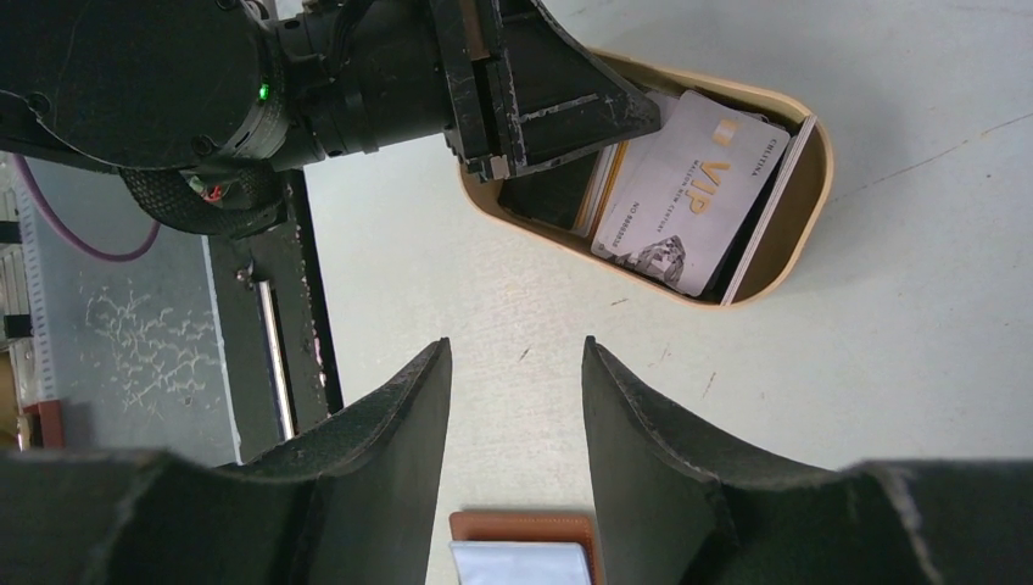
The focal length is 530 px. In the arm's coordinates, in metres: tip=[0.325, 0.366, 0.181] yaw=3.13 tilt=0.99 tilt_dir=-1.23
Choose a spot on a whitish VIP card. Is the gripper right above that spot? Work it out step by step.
Whitish VIP card: at (690, 191)
Going straight down, the gripper lands at: (652, 325)
Offset right in the picture ≈ 0.026 m
Offset up in the picture ≈ 0.067 m
Picture right, in the arm's axes = (cos(yaw), sin(yaw)) = (cos(3.13), sin(3.13)) = (-1.000, 0.012)
Picture up, in the arm's axes = (-sin(yaw), cos(yaw)) = (-0.012, -1.000)
Move = offset right · picture right + offset up · picture up = 0.026 · (-1.000, 0.012) + 0.067 · (-0.012, -1.000) = (-0.027, -0.067) m
Target = tip + move = (0.325, 0.366) + (-0.027, -0.067) = (0.298, 0.299) m
Length of the move = √((-0.027)² + (-0.067)²) = 0.072 m
Lined up (within 0.02 m)? 0.072 ≥ 0.02, so no
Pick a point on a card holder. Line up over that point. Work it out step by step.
Card holder: at (808, 189)
Going straight down, the gripper lands at: (652, 325)
Offset right in the picture ≈ 0.077 m
Offset up in the picture ≈ 0.064 m
Picture right, in the arm's axes = (cos(yaw), sin(yaw)) = (cos(3.13), sin(3.13)) = (-1.000, 0.012)
Picture up, in the arm's axes = (-sin(yaw), cos(yaw)) = (-0.012, -1.000)
Move = offset right · picture right + offset up · picture up = 0.077 · (-1.000, 0.012) + 0.064 · (-0.012, -1.000) = (-0.078, -0.063) m
Target = tip + move = (0.325, 0.366) + (-0.078, -0.063) = (0.247, 0.303) m
Length of the move = √((-0.078)² + (-0.063)²) = 0.100 m
Lined up before the move (within 0.02 m)? 0.100 ≥ 0.02, so no
